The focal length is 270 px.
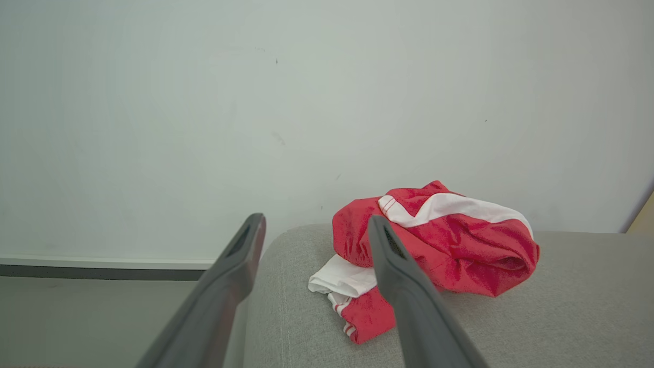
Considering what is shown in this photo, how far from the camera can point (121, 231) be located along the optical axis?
0.638m

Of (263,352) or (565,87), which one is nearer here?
(263,352)

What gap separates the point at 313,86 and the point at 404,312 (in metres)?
0.594

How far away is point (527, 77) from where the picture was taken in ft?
2.284

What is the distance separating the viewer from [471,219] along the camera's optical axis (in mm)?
292

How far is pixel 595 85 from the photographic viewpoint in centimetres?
74.5

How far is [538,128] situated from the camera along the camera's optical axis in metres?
0.764

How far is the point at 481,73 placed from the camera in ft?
2.195

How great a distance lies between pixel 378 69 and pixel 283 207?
40.7cm

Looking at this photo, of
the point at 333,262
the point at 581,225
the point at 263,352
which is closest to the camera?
the point at 263,352

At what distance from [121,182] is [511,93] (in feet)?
3.269

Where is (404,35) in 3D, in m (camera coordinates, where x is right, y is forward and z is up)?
(0.170, 0.603, 0.327)

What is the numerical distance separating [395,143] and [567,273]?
0.438 meters

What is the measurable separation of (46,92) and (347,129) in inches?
25.02

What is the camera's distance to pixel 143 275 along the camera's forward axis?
68.9cm

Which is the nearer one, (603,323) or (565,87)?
(603,323)

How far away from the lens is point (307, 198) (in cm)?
70.6

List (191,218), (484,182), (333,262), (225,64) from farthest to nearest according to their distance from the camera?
(484,182), (191,218), (225,64), (333,262)

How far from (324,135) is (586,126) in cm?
81.0

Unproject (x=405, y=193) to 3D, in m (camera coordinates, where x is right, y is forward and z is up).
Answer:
(0.100, 0.342, -0.012)

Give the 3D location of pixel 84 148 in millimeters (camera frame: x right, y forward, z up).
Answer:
(-533, 553, 79)

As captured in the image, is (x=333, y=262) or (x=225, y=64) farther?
(x=225, y=64)

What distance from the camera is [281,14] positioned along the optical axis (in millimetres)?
543
